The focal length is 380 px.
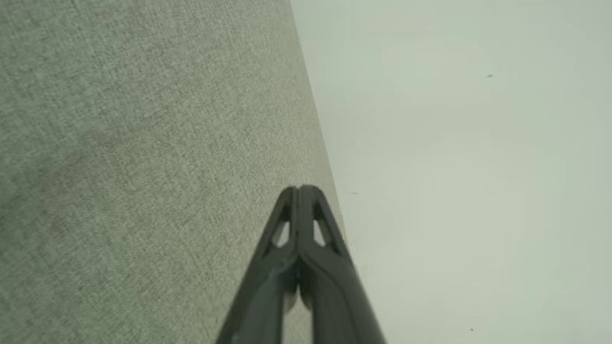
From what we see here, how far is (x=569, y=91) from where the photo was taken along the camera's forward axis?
1.327ft

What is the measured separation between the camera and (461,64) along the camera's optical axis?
0.417m

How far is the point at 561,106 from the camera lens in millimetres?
412

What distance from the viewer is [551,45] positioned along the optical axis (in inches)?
15.41

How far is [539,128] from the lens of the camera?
0.426 meters

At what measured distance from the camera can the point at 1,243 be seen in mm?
99

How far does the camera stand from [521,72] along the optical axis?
406mm

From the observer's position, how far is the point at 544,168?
44.5cm

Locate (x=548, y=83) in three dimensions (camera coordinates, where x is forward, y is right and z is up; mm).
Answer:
(405, 258, 95)

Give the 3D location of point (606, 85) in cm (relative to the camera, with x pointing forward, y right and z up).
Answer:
(39.4, 31.3, 9.0)

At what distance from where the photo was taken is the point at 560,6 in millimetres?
380
